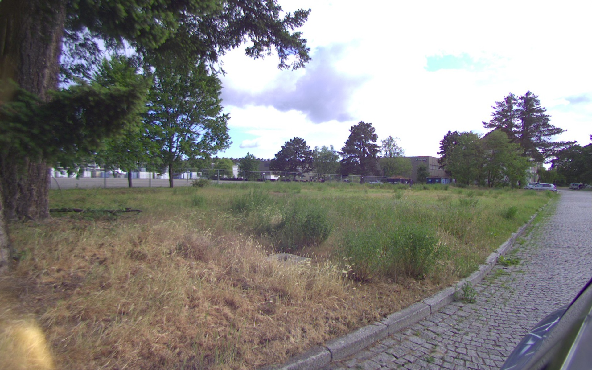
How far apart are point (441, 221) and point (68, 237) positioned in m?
7.95

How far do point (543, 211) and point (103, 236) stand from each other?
1936 cm

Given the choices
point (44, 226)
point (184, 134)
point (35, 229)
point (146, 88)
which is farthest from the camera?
point (184, 134)

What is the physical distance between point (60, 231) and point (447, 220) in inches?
335

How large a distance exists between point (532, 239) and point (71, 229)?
10801 mm

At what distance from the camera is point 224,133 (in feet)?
89.5

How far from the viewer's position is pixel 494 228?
863cm

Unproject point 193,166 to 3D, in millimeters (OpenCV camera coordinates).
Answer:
(-8689, -1268, 26998)

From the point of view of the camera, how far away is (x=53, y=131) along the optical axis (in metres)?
3.83

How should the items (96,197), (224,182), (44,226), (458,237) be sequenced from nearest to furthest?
(44,226) → (458,237) → (96,197) → (224,182)

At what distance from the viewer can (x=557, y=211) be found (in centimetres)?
1628

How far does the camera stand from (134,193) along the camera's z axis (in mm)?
17002

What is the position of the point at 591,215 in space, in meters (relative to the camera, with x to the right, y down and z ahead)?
(14.02, 1.52, 14.32)

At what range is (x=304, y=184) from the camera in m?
34.1

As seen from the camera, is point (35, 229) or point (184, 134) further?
point (184, 134)

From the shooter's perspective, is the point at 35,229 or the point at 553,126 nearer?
the point at 35,229

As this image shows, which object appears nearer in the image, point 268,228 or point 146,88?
point 146,88

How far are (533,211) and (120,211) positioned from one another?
17.0m

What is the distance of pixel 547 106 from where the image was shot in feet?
217

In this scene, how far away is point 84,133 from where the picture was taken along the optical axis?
12.5 ft

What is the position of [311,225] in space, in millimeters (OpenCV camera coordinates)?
(404, 893, 6482)

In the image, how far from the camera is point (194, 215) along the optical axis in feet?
24.6

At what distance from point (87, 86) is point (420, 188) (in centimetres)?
3790
